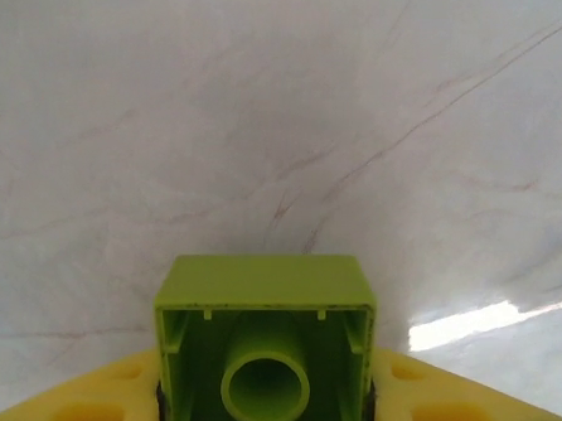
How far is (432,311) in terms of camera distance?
0.346 ft

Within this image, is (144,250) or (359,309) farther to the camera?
(144,250)

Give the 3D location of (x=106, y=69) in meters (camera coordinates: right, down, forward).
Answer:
(-0.034, -0.027, 0.094)

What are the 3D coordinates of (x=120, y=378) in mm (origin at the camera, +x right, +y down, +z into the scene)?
(-25, 27, 78)

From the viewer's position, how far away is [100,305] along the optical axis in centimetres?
10.4

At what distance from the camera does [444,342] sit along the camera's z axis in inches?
4.21

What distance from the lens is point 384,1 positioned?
0.092 meters

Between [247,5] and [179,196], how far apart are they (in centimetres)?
3.9

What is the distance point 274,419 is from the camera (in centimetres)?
7.6

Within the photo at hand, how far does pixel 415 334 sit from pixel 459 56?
57 millimetres

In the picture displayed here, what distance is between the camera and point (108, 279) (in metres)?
0.103

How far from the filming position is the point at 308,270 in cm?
8.2

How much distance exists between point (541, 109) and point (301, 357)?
0.066 m

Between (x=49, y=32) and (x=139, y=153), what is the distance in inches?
1.13

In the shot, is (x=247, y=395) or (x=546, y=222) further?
(x=546, y=222)

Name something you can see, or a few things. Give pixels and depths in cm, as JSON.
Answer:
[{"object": "lime green lego", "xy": [265, 348], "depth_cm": 7.3}]

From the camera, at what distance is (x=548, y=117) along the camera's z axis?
97 mm
